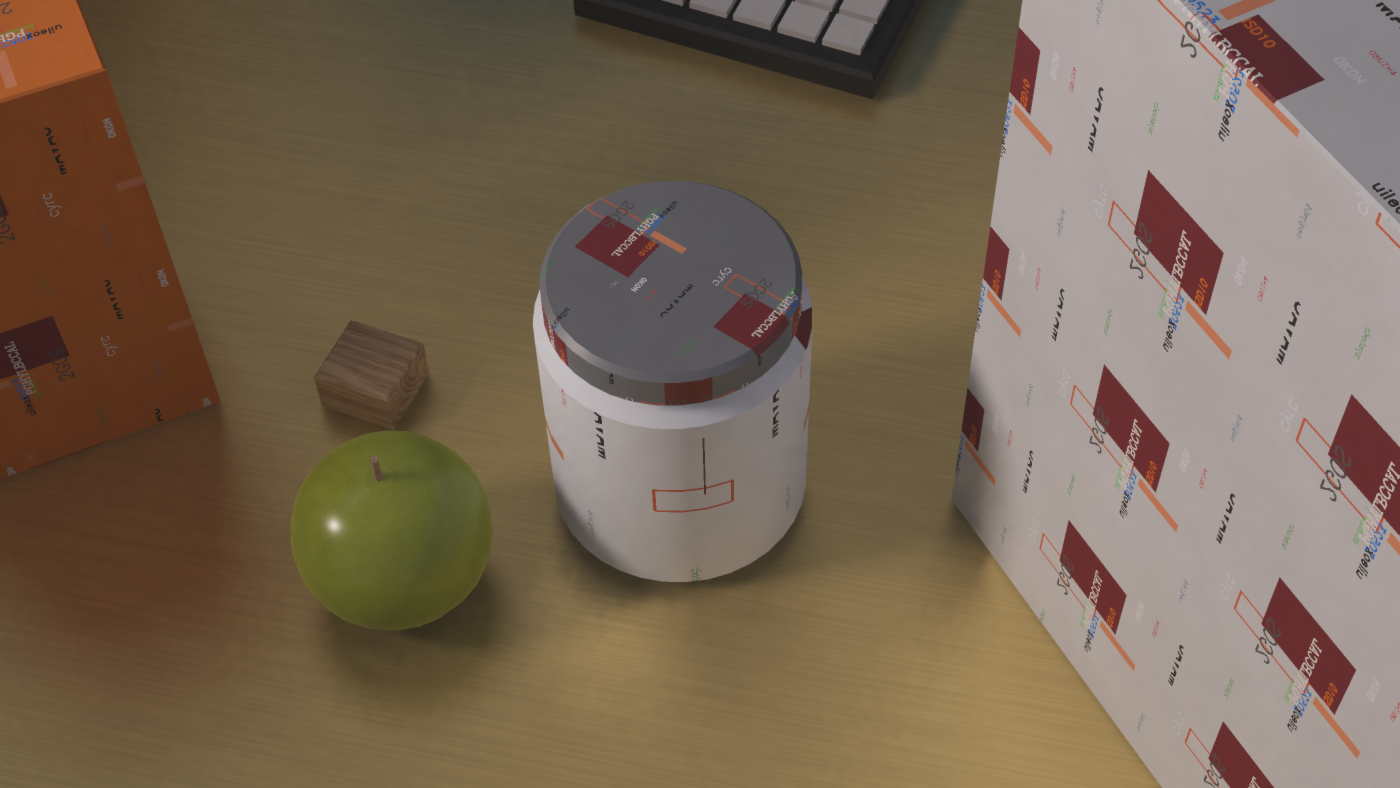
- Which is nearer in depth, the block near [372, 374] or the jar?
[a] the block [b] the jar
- b
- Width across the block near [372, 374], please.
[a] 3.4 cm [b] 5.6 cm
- a
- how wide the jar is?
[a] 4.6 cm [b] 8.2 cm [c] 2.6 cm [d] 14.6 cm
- b
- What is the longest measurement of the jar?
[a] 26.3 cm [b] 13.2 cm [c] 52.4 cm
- b
